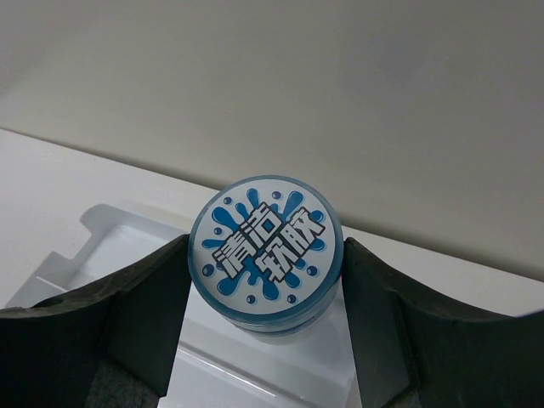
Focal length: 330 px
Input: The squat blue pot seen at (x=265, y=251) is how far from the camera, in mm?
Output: about 132 mm
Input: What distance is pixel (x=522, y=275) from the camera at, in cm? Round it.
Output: about 25 cm
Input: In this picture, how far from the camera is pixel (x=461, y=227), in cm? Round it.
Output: about 24 cm
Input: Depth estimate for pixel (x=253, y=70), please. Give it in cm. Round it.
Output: about 20 cm
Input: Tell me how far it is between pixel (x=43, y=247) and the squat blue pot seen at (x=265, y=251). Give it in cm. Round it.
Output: about 30 cm
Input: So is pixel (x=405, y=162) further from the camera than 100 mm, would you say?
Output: yes
